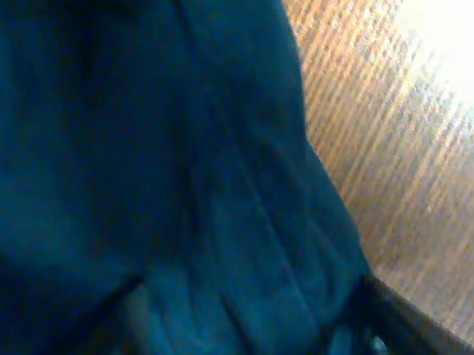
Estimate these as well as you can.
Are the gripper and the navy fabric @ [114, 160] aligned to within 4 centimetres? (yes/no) no
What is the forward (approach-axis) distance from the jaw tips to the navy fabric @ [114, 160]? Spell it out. three centimetres
